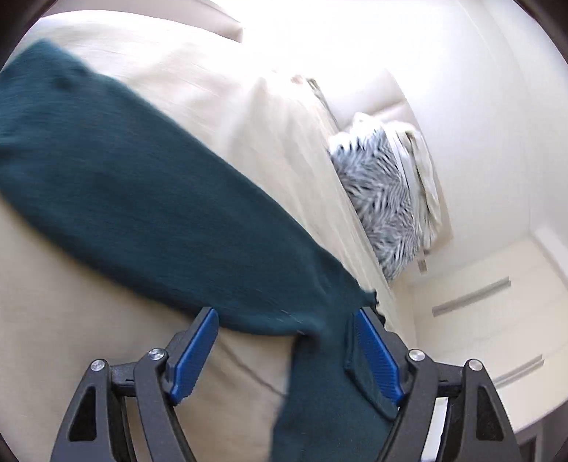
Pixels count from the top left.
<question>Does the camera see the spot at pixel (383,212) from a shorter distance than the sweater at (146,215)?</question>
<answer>No</answer>
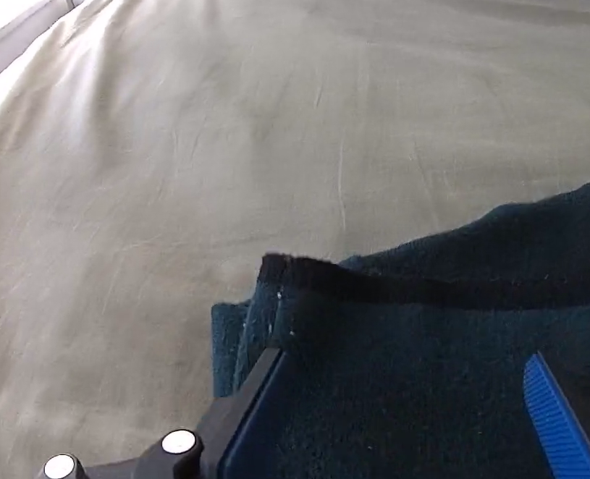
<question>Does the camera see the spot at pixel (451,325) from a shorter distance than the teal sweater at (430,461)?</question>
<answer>No</answer>
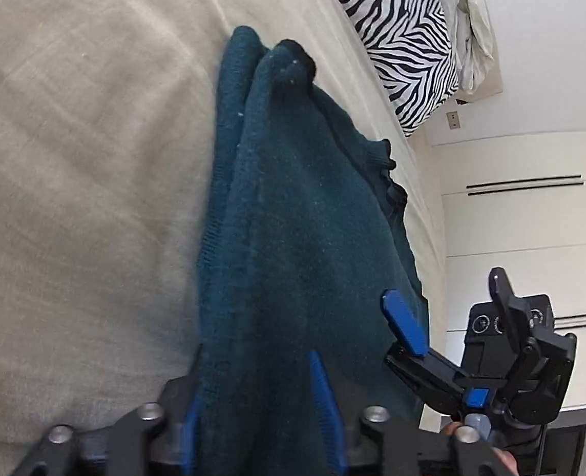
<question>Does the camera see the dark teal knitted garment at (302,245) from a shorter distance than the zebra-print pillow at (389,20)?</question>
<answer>Yes</answer>
